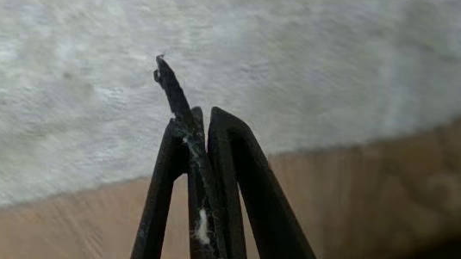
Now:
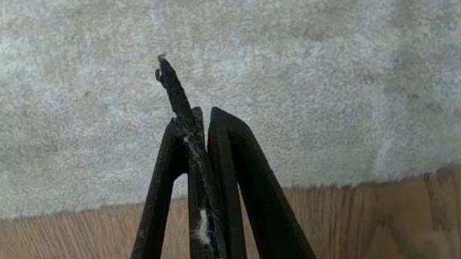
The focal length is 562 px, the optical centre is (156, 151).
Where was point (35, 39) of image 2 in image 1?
[1, 22]
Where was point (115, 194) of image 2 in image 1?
[110, 172]
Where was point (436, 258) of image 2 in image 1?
[447, 199]
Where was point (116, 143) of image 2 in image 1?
[105, 122]
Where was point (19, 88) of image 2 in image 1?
out of view
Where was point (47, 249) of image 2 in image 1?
[46, 228]
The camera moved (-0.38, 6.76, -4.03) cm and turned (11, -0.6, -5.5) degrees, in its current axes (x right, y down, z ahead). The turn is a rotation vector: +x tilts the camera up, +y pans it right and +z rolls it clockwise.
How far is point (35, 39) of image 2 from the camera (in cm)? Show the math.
Same point in image 1: (1, 22)
Lens distortion: small
With the camera's turn undone = (1, 22) rotated by (-11, 0.6, 5.5) degrees = (19, 119)
Shift in y = 119 − 39 = 80 px
Pixels from centre = 119 − 151 = -32 px
Depth = (focal length × move down − pixels from centre × move ahead) / shift = (562 × 6.76 − (-32) × (-4.03)) / 80 = (3799.12 − 128.96) / 80 = 3670.16 / 80 = 45.9 cm
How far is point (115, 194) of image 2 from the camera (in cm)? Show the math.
Same point in image 1: (110, 172)
Lens distortion: small
With the camera's turn undone = (110, 172) rotated by (-11, 0.6, 5.5) degrees = (108, 278)
Shift in y = 278 − 194 = 84 px
Pixels from centre = 278 − 151 = 127 px
Depth = (focal length × move down − pixels from centre × move ahead) / shift = (562 × 6.76 − 127 × (-4.03)) / 84 = (3799.12 − (-511.81)) / 84 = 4310.93 / 84 = 51.3 cm
